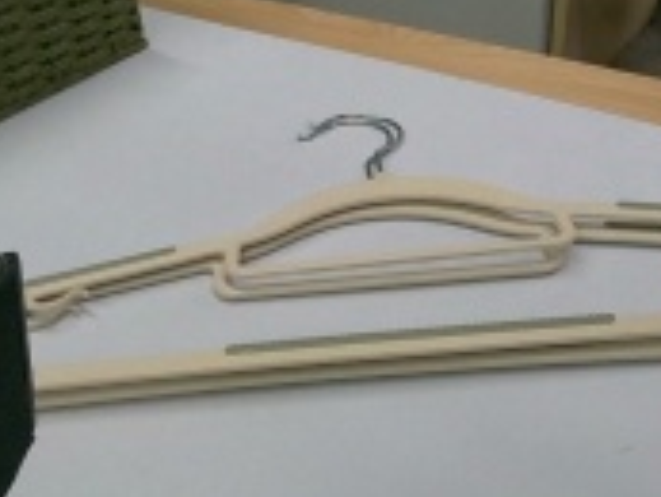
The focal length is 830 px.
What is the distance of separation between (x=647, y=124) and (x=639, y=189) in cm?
6.5

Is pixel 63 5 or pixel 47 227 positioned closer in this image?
pixel 47 227

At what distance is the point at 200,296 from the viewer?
0.366 meters

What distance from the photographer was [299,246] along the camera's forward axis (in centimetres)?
39.1

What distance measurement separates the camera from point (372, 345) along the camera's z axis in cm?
32.0

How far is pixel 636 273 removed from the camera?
1.173 ft

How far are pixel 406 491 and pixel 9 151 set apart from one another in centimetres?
33.0

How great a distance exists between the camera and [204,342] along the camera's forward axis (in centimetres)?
34.1

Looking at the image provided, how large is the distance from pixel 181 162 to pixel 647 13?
1.816 meters

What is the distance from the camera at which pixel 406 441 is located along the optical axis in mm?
293

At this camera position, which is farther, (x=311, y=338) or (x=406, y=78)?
(x=406, y=78)

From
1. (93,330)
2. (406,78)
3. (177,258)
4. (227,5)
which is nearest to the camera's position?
(93,330)

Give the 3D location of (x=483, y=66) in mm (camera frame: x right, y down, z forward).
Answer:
(104, -124, 573)

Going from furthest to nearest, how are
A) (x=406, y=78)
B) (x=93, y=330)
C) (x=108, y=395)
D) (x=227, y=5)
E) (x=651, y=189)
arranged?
1. (x=227, y=5)
2. (x=406, y=78)
3. (x=651, y=189)
4. (x=93, y=330)
5. (x=108, y=395)

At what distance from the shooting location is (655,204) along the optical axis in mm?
390

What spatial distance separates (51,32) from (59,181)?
0.128m

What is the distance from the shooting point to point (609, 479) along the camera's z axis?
276mm

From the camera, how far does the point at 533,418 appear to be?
298 millimetres

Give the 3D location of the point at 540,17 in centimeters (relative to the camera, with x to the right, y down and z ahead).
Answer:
(39.6, -43.8, 158.2)

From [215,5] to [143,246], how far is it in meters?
0.369

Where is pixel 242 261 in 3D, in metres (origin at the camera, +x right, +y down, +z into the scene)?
(-0.041, 0.006, 0.386)

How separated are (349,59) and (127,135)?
0.160m
